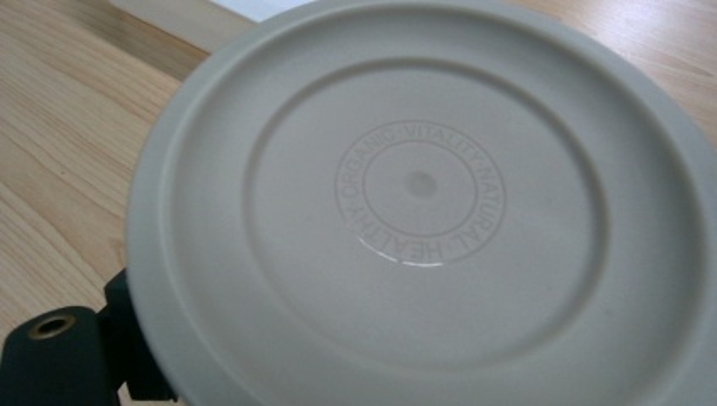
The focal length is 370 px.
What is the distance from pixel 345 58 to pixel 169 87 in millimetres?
155

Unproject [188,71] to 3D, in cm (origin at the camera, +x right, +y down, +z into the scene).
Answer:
(-10.1, -7.8, 21.9)

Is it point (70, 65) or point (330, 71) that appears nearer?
point (330, 71)

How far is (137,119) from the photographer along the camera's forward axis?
0.656 feet

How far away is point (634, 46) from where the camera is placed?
0.237 metres

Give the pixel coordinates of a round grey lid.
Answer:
(423,203)

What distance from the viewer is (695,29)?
0.806ft

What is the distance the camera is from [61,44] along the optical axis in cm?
23.0

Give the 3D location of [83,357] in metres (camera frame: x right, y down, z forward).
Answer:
(-0.039, 0.022, 0.052)

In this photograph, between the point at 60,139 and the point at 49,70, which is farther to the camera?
the point at 49,70

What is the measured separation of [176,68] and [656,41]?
307 millimetres

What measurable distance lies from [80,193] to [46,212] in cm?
1.6

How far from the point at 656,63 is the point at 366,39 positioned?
226 mm

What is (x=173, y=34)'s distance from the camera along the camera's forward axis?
225 mm

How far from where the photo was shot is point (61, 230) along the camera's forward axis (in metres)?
0.165

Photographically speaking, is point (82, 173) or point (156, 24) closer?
point (82, 173)

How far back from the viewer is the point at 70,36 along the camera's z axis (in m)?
0.234

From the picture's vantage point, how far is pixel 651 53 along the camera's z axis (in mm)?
233
